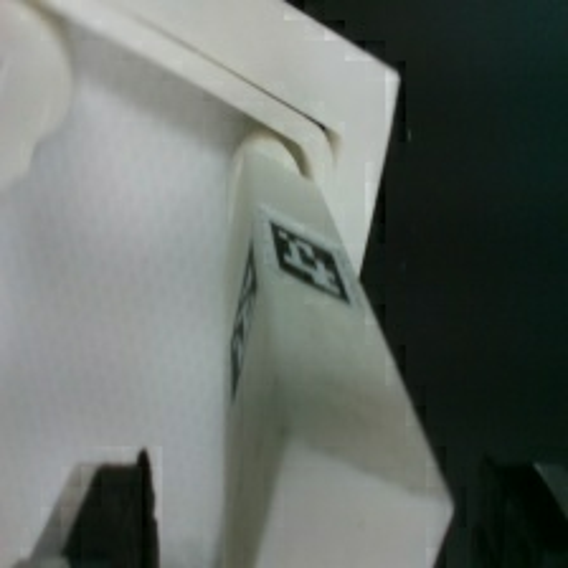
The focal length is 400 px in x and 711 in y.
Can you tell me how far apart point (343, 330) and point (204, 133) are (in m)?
0.118

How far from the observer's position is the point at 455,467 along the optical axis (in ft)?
0.819

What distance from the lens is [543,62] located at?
21.3 centimetres

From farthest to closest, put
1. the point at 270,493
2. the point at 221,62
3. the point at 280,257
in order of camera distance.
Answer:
the point at 221,62 → the point at 280,257 → the point at 270,493

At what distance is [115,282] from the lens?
0.628 feet

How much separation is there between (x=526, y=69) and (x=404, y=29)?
0.070 m

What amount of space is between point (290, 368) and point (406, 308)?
16.6 centimetres

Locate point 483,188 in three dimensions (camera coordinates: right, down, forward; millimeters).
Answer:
(106, -28, 220)

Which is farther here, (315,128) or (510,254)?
(510,254)

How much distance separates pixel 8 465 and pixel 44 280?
0.194 ft

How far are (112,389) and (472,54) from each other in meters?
0.206

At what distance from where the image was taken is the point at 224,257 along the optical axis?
0.648 ft

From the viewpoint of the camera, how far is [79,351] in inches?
7.66

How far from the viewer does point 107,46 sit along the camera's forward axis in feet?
0.569

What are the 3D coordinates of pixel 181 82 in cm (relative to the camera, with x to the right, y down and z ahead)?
(-4.8, -5.0, 18.1)

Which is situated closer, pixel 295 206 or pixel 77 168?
pixel 295 206

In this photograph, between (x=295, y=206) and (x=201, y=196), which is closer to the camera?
(x=295, y=206)

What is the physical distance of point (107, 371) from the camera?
199 mm

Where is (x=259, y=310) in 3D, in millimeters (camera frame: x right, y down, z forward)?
(-6, 4, 88)

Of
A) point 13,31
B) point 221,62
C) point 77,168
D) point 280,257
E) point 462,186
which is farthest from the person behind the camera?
point 462,186

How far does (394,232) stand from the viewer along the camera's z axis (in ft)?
0.706

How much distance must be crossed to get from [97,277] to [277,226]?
0.114 m

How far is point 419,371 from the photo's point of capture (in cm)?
23.3
